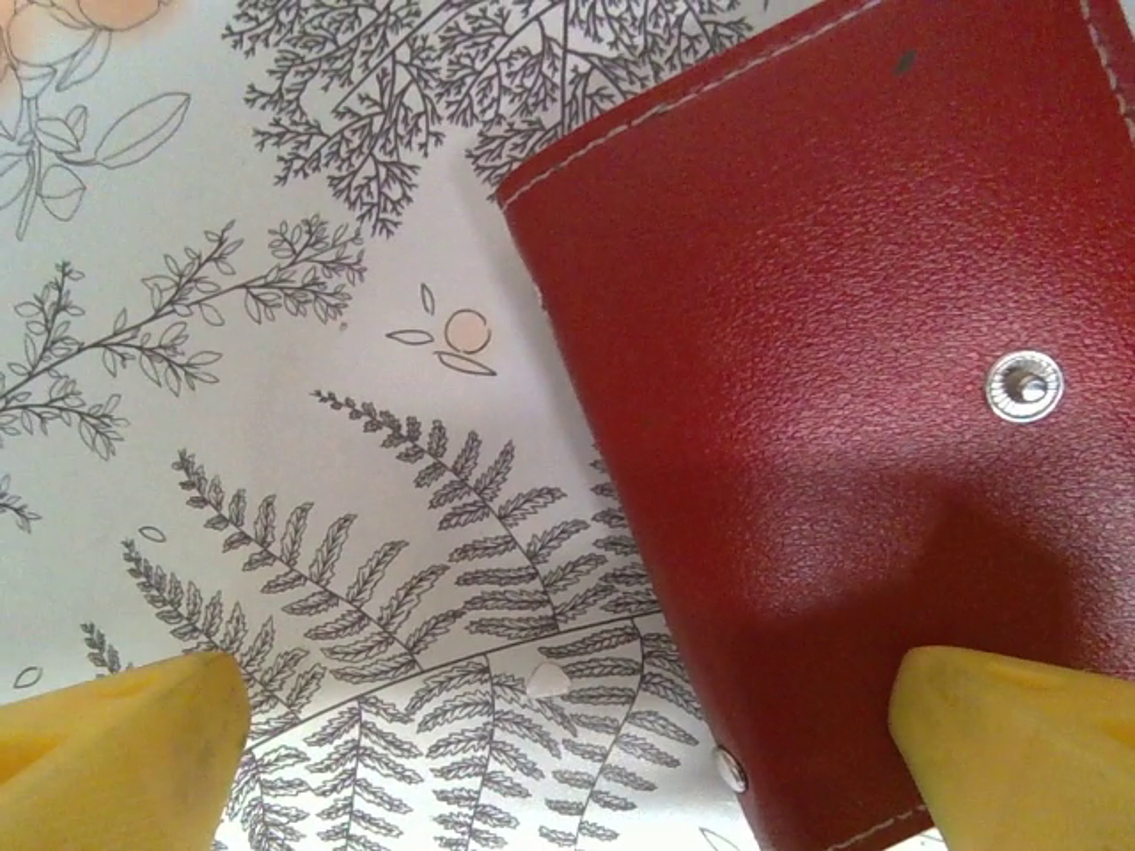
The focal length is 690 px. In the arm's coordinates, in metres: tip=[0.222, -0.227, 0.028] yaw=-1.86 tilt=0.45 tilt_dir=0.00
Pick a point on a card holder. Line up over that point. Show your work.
Card holder: pixel (836, 408)
Where the gripper would land: (599, 638)
Error right in the image ≈ 0.033 m
Error up in the image ≈ 0.037 m
Image right, in the arm's axes = (cos(yaw), sin(yaw)) = (cos(-1.86), sin(-1.86)) = (-0.285, -0.958)
Image up, in the arm's axes = (-sin(yaw), cos(yaw)) = (0.958, -0.285)
Move = error right × image right + error up × image up = 0.033 × (-0.285, -0.958) + 0.037 × (0.958, -0.285) = (0.026, -0.042) m
Target = tip + move = (0.222, -0.227) + (0.026, -0.042) = (0.248, -0.269) m
Distance to move = √(0.026² + (-0.042)²) = 0.049 m
Lined up before the move (within 0.02 m)? 0.049 ≥ 0.02, so no
